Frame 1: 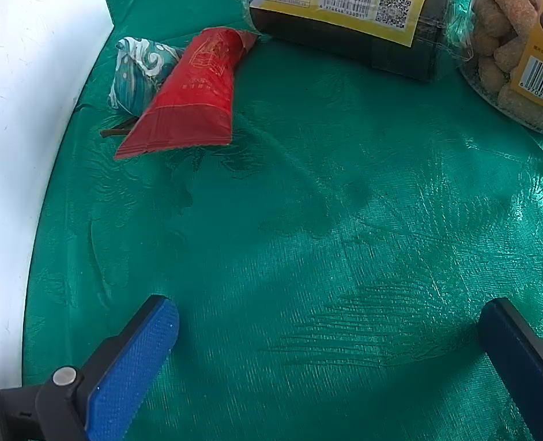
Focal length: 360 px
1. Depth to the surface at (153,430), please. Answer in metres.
0.110
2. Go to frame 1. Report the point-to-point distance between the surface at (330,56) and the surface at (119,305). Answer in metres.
0.193
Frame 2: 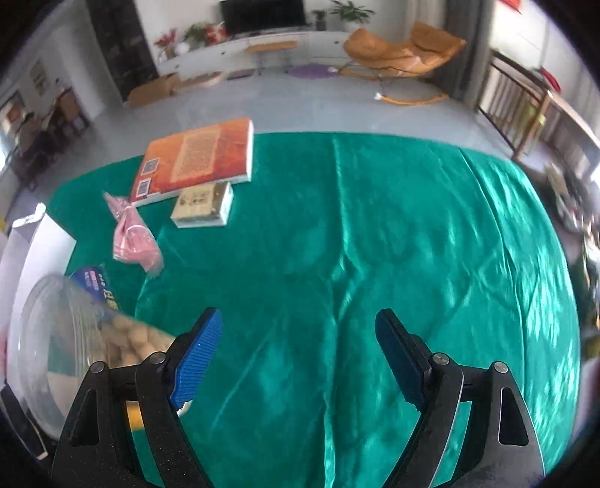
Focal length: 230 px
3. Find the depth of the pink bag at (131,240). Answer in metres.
0.224
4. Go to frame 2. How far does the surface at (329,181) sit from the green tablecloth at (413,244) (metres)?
0.136
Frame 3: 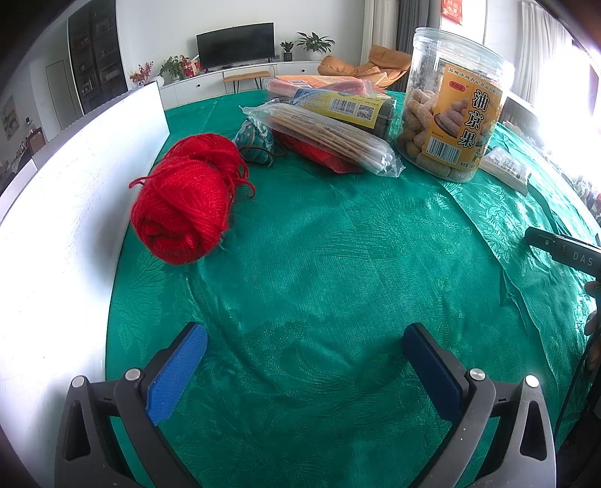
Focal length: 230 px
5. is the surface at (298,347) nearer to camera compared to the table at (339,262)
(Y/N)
Y
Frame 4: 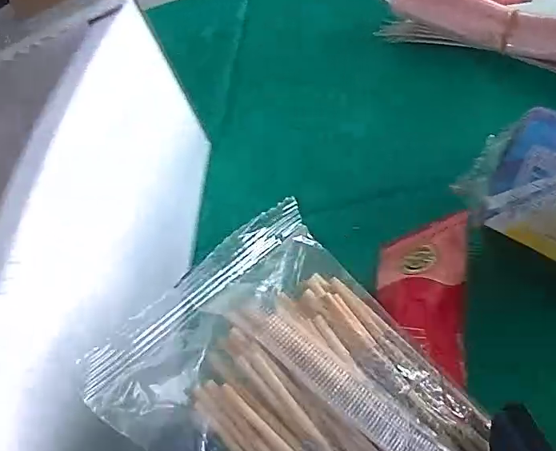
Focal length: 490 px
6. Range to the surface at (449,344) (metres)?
0.154
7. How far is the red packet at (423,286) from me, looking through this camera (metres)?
0.167
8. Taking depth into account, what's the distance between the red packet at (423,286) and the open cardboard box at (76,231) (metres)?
0.119
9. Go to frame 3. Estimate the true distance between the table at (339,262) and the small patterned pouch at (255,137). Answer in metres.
0.150
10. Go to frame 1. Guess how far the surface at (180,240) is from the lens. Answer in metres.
0.153
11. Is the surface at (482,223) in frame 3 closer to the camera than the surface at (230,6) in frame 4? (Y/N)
Y
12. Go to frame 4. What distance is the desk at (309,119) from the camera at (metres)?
0.267
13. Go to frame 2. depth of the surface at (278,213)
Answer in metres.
0.280
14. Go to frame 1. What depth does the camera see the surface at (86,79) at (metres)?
0.238
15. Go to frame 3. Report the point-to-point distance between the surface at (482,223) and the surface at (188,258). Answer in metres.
0.265
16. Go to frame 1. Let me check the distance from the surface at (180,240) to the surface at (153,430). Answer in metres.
0.081
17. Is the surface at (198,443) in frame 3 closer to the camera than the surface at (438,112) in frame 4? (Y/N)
Y
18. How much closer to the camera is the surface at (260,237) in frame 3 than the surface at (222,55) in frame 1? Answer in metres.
0.027
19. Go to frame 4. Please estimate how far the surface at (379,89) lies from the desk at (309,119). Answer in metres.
0.043
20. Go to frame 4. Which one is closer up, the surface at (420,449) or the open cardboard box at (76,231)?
surface at (420,449)
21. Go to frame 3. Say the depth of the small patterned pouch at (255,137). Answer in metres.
0.204
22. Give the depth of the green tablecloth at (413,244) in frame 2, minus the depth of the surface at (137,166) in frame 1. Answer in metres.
0.065
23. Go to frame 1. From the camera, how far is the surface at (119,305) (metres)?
0.139
